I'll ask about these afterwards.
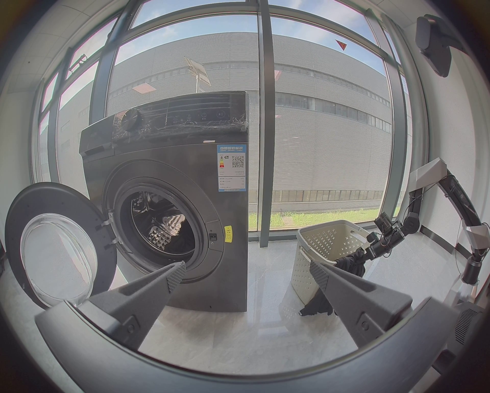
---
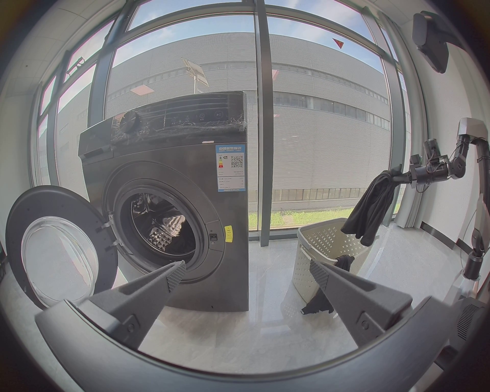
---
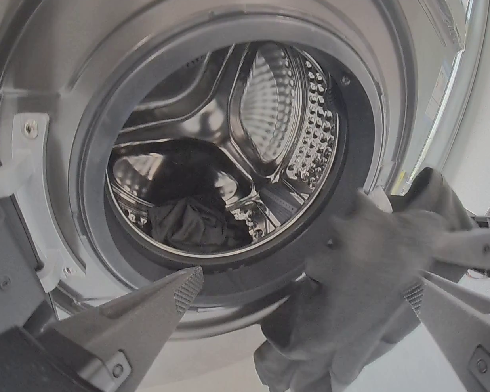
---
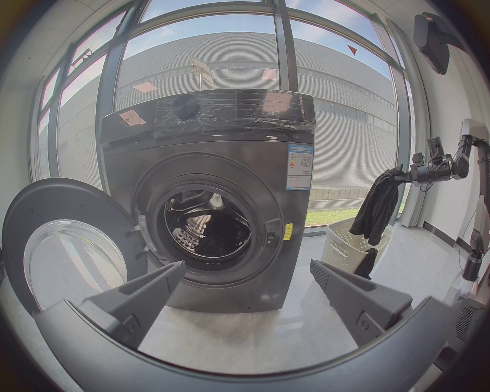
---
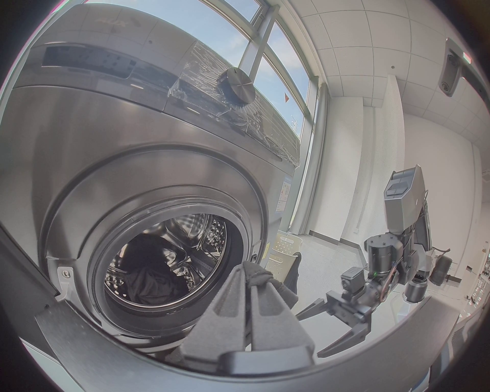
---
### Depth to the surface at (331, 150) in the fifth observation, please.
1903mm

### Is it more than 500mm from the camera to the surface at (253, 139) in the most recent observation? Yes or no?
no

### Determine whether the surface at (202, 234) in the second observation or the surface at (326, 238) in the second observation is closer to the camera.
the surface at (202, 234) in the second observation

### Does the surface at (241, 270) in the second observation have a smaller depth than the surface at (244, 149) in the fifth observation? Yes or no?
no

